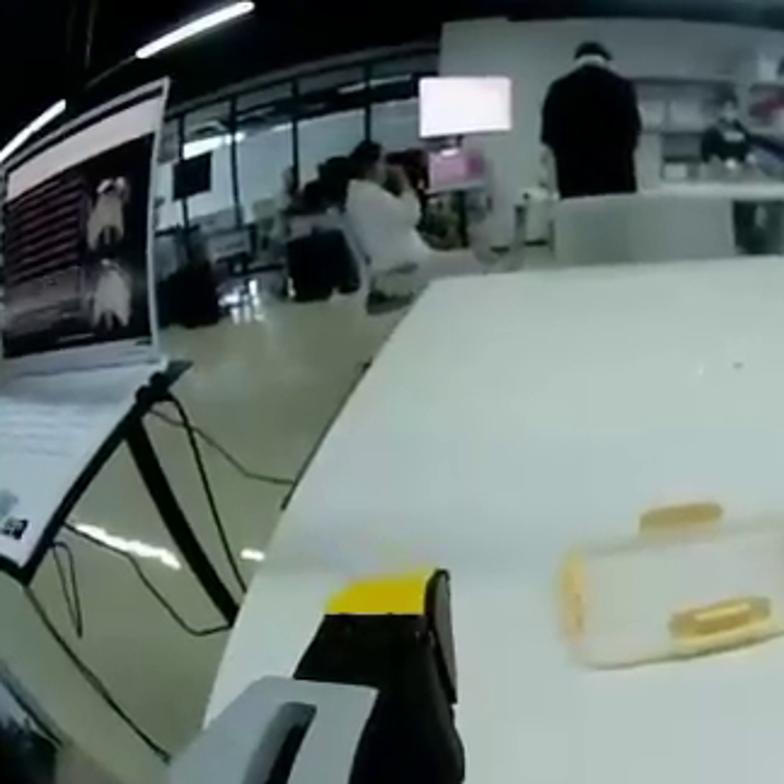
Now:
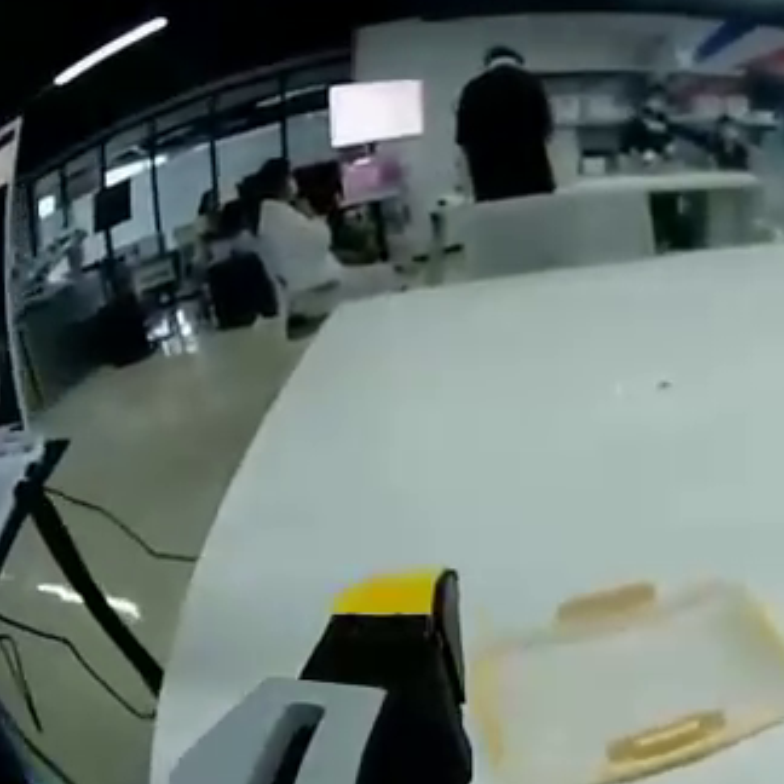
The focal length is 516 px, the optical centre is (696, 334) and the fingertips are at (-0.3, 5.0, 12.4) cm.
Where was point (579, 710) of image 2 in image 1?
[649, 595]
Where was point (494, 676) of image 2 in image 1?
[583, 570]
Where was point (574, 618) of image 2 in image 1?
[653, 526]
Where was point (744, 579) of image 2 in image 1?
out of view
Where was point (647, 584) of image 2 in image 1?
[715, 504]
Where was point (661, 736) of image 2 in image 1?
[716, 614]
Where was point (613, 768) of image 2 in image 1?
[673, 644]
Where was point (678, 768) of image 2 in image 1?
[730, 651]
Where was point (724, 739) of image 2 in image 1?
[770, 629]
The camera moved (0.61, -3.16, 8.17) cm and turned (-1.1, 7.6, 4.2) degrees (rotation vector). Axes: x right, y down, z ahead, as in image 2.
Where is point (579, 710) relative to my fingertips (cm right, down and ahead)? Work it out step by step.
In image 1: (649, 595)
Lens distortion: too large to triangulate
Depth: about 21.7 cm
Right of the camera: about -6.3 cm
Down from the camera: about 20.1 cm
Offset = (right, down, depth) - fingertips = (-6.3, 20.1, 21.7) - (-0.3, 5.0, 12.4) = (-6.0, 15.1, 9.3) cm
If I closed now, would that point be between the fingertips? no
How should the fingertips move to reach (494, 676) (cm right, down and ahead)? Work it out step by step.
In image 1: (583, 570)
Lens distortion: too large to triangulate
Depth: about 23.1 cm
Right of the camera: about -11.6 cm
Down from the camera: about 19.6 cm
Offset = (right, down, depth) - fingertips = (-11.6, 19.6, 23.1) - (-0.3, 5.0, 12.4) = (-11.3, 14.6, 10.7) cm
If I closed now, would that point be between the fingertips? no
